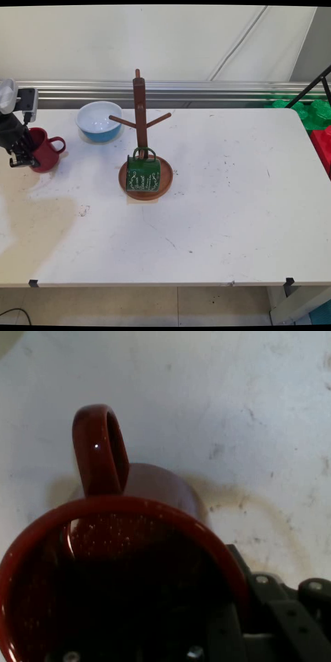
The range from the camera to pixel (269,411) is 239 mm.
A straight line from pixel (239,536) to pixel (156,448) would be 71 mm long.
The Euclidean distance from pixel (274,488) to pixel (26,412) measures 152 mm.
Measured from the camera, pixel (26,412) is 247 mm away.
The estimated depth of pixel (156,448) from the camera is 245 mm.
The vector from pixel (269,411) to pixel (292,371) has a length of 24 mm.
